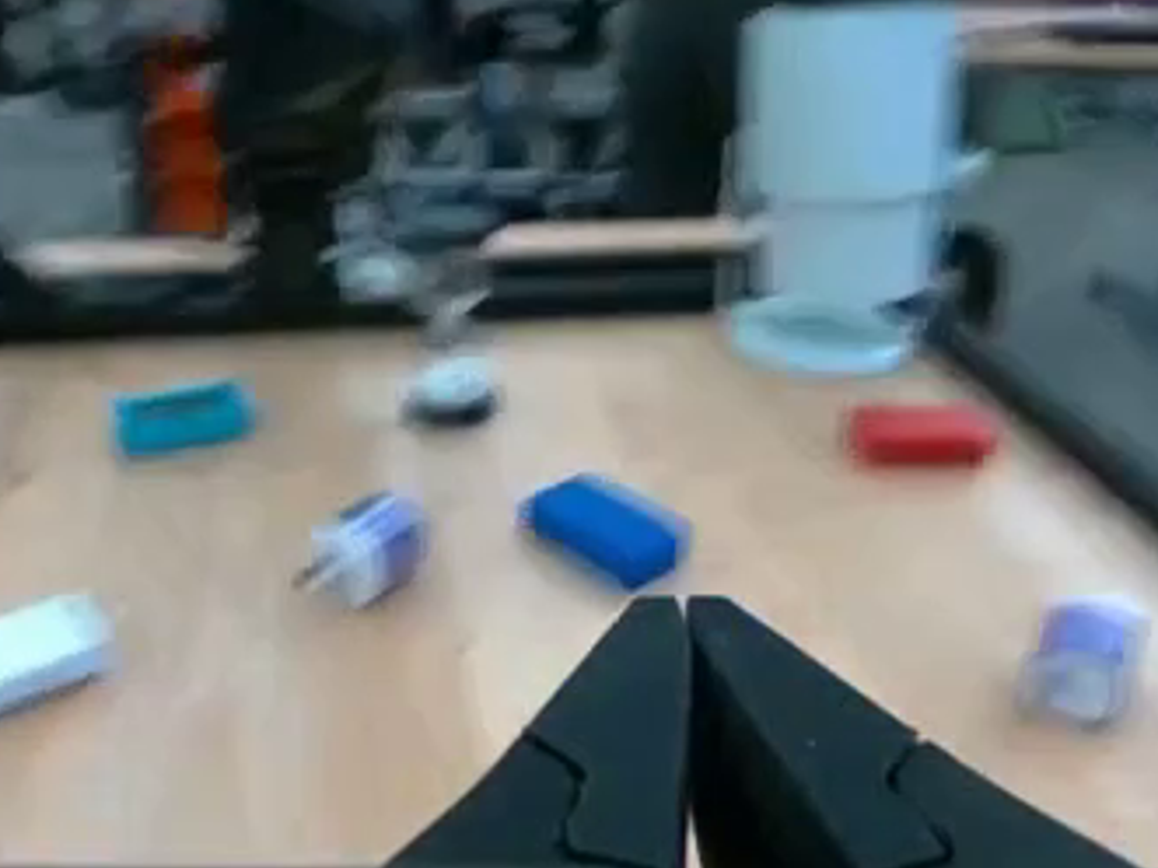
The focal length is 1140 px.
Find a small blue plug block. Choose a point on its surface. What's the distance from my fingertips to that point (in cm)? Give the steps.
Where the fingertips would meet: at (679, 637), depth ≈ 10.9 cm
Small blue plug block: at (589, 516), depth ≈ 46.3 cm
Forward = object depth - fingertip depth = 46.3 - 10.9 = 35.4 cm
Right of the fingertips ≈ -0.2 cm
Down from the fingertips ≈ 1.1 cm
Total distance = √(forward² + right² + down²) = √(35.4² + (-0.2)² + 1.1²) = 35.4 cm
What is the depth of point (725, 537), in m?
0.481
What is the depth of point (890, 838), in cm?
6.1
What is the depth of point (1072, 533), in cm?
48.9
